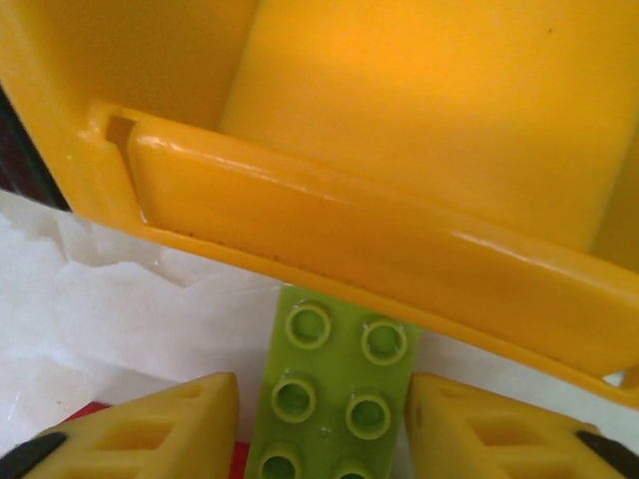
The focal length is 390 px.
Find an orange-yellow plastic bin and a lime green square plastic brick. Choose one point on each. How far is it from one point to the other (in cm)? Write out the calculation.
Orange-yellow plastic bin: at (422, 162), depth ≈ 9.8 cm
Lime green square plastic brick: at (340, 361), depth ≈ 8.5 cm
Offset across the image ≈ 5.1 cm
Depth offset = 9.8 - 8.5 = 1.3 cm
Distance = √(offset across the image² + depth offset²) = √(5.1² + 1.3²) = 5.3 cm
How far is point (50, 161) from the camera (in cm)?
6.3
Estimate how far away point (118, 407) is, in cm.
7.2
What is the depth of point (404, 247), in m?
0.061
